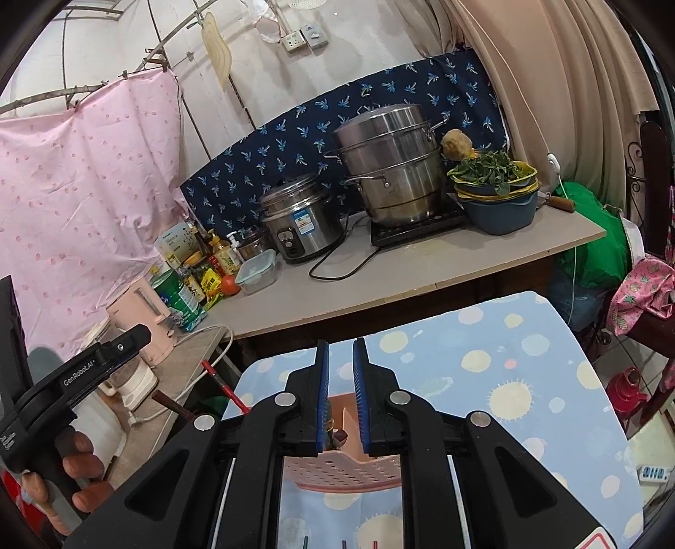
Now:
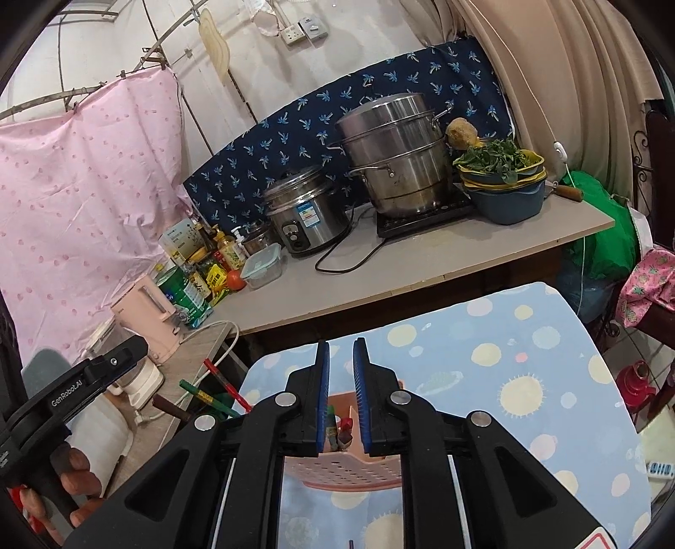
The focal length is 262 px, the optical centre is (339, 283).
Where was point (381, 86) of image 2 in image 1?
[379, 96]
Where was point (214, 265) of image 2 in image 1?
[209, 269]
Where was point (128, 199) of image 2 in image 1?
[125, 200]
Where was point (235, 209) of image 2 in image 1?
[231, 214]
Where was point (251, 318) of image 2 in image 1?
[244, 322]
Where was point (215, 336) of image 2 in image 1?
[209, 340]
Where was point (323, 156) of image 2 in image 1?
[320, 164]
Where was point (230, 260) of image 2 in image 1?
[224, 265]
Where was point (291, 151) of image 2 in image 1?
[288, 158]
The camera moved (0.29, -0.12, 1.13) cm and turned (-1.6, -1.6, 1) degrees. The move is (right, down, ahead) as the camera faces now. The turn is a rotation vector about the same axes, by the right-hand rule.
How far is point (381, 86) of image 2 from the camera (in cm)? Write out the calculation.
Match in image 1: (379, 96)
Lens distortion: too large to triangulate
Depth ≈ 75.1 cm
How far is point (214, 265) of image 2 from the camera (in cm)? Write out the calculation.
Match in image 1: (209, 269)
Lens distortion: too large to triangulate
Depth ≈ 97.3 cm
